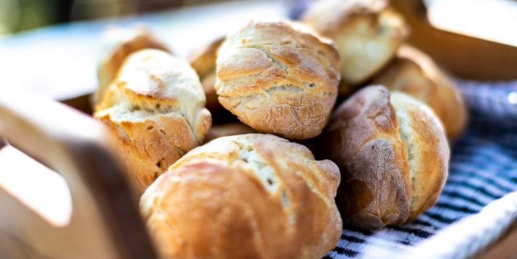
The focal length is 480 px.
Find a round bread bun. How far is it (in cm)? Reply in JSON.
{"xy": [154, 114], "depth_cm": 28.4}
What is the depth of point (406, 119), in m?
0.30
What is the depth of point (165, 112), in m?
0.28
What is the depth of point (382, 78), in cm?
38.1
